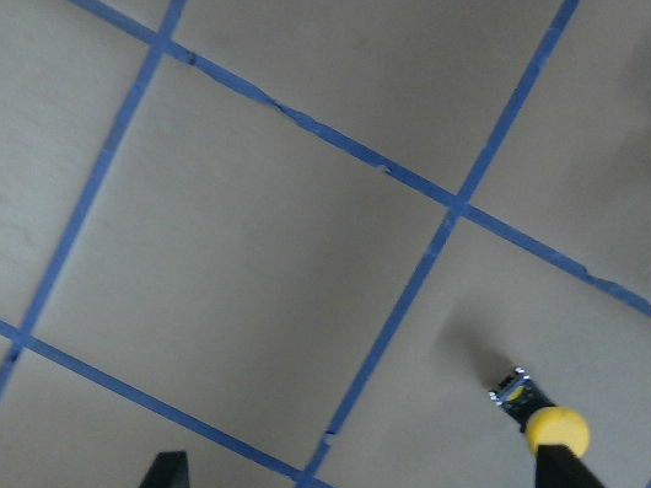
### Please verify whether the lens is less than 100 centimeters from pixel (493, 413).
yes

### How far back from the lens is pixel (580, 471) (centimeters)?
Somewhere near 12.7 centimeters.

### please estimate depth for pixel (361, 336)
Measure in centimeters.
42.2 centimeters.

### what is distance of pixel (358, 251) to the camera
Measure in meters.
Pixel (358, 251) sits about 0.414 meters away.

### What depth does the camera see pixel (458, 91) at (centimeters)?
That's 39.9 centimeters.

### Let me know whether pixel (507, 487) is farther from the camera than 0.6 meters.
no

